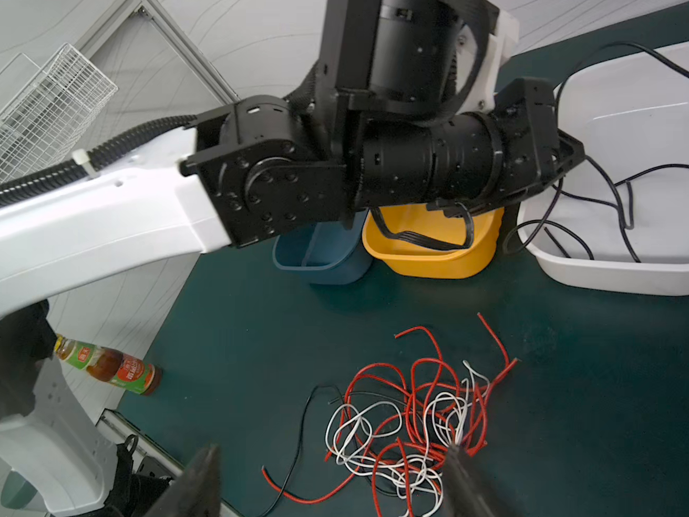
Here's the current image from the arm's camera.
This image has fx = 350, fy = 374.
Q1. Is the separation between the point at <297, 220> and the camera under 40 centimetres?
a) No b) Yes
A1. b)

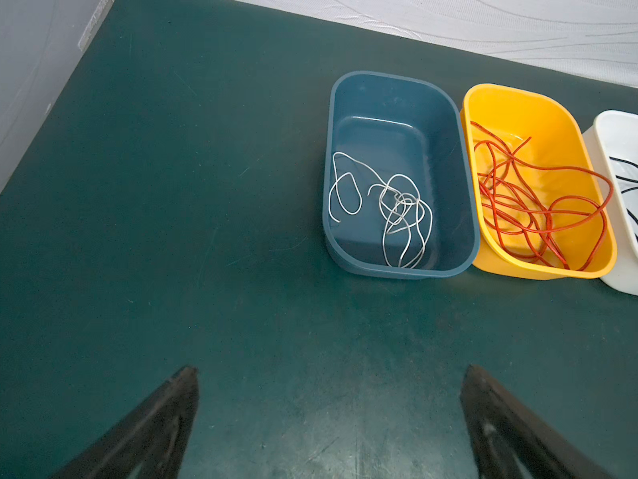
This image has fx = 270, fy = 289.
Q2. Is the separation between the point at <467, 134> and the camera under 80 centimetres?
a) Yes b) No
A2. a)

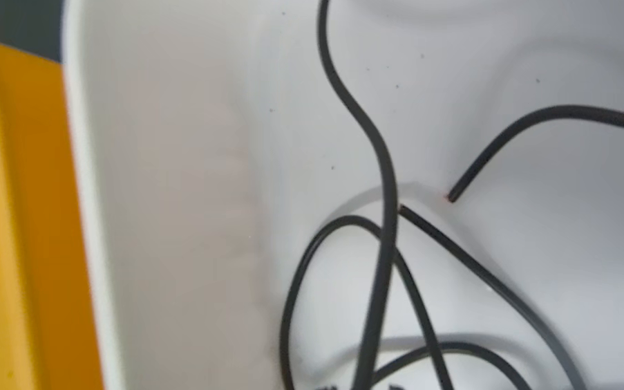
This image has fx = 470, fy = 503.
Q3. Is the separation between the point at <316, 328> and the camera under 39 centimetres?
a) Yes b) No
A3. a)

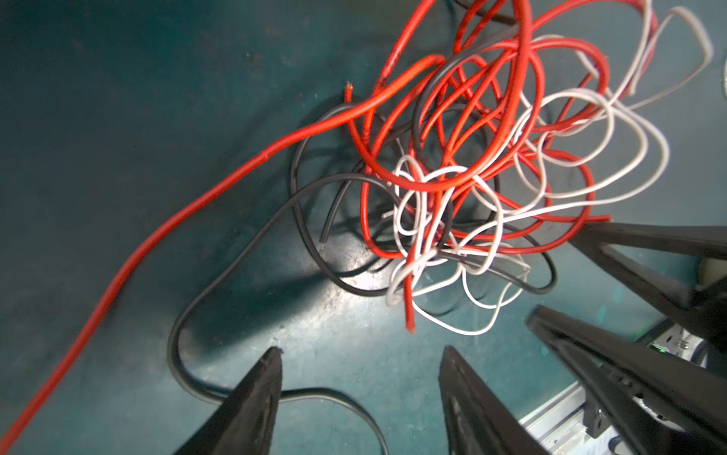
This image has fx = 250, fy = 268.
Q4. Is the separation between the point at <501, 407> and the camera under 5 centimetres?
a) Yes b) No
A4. b)

